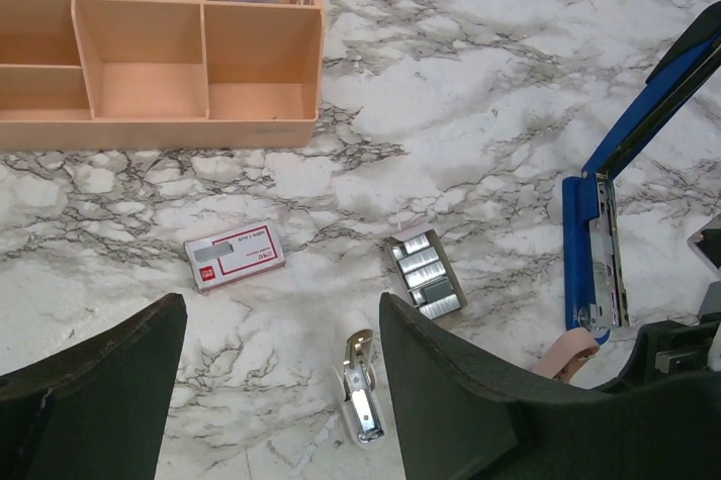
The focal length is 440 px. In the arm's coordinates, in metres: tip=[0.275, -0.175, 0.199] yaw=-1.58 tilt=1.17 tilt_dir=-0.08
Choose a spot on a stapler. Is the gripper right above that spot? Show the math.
Stapler: at (597, 307)
Going straight down, the gripper lands at: (249, 345)
Offset right in the image ≈ 0.280 m
Offset up in the image ≈ 0.030 m
Image right, in the arm's axes = (cos(yaw), sin(yaw)) = (cos(-1.58), sin(-1.58)) = (-0.009, -1.000)
Image up, in the arm's axes = (-sin(yaw), cos(yaw)) = (1.000, -0.009)
Move = offset right · image right + offset up · image up = 0.280 · (-0.009, -1.000) + 0.030 · (1.000, -0.009) = (0.027, -0.280) m
Target = tip + move = (0.275, -0.175) + (0.027, -0.280) = (0.302, -0.455) m
Length of the move = √(0.027² + (-0.280)²) = 0.281 m
Lined up (within 0.02 m)? 0.281 ≥ 0.02, so no
